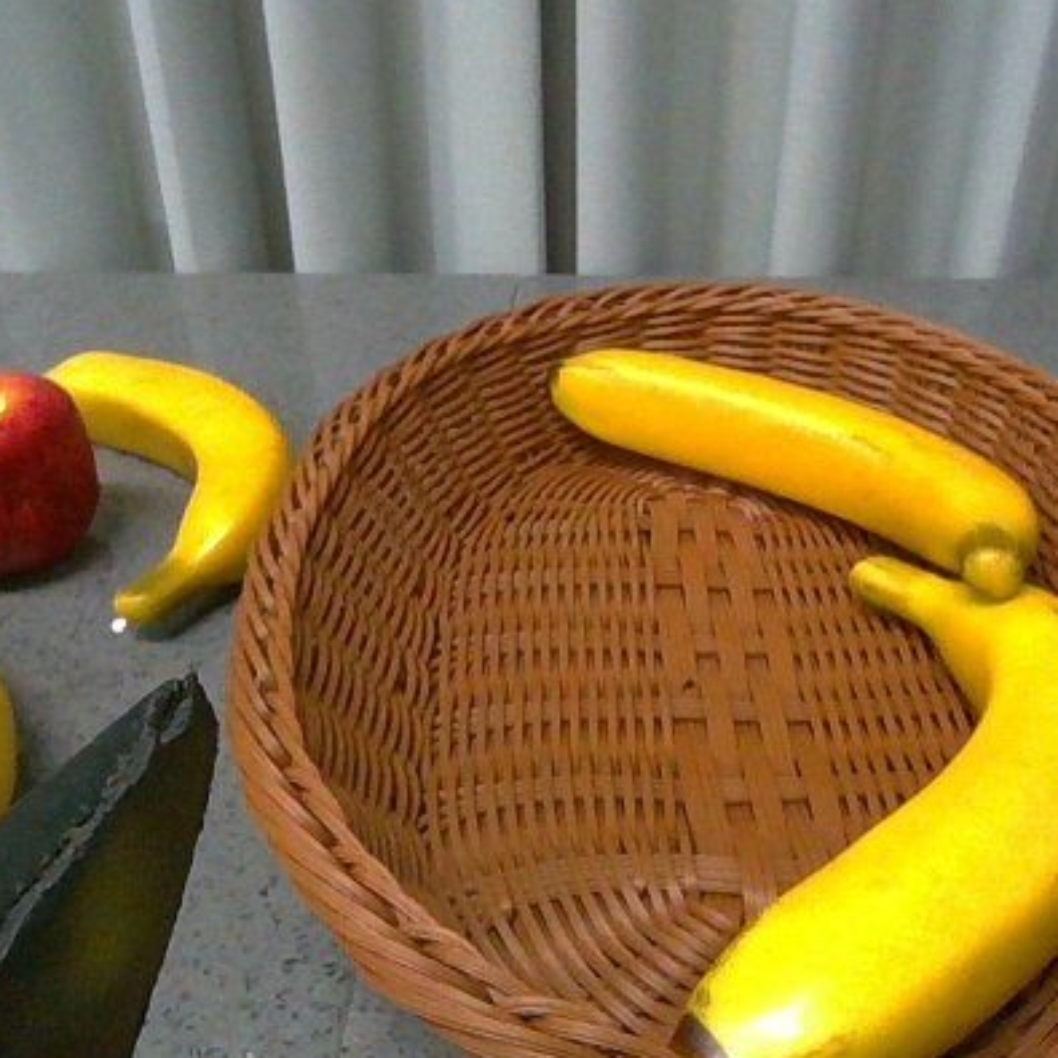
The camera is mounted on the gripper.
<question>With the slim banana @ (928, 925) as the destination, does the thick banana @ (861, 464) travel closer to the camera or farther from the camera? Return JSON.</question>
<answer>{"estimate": "closer"}</answer>
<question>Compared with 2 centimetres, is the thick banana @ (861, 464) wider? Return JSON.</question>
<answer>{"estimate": true}</answer>
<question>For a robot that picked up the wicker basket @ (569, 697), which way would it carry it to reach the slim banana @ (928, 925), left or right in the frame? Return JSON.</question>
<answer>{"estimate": "right"}</answer>
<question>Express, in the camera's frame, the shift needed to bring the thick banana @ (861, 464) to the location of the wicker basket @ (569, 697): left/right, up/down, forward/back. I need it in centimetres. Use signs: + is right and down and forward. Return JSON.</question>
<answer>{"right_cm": -10, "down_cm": 7, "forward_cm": -4}</answer>
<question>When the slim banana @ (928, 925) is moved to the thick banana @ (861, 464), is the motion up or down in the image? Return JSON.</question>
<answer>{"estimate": "up"}</answer>
